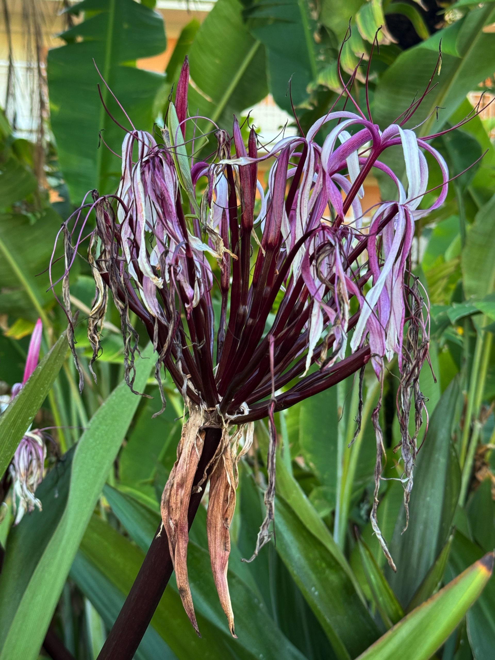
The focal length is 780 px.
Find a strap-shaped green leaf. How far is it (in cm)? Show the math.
Position in the image: (380, 588)
Opposite edges: (358, 538), (395, 623)
Apparent span = √((395 − 358)² + (623 − 538)²) = 93 px
Physical span ≈ 8.6 cm
Distance from the camera = focal length × physical span ÷ apparent span = 780 × 8.6 ÷ 93 = 72.1 cm
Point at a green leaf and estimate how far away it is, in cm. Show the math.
Position in the image: (428, 501)
Opposite edges: (404, 604), (456, 379)
Apparent span = √((456 − 404)² + (604 − 379)²) = 231 px
Physical span ≈ 24.0 cm
Distance from the camera = focal length × physical span ÷ apparent span = 780 × 24.0 ÷ 231 = 81.0 cm
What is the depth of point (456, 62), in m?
1.029
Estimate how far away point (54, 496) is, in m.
0.645
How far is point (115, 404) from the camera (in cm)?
59.2
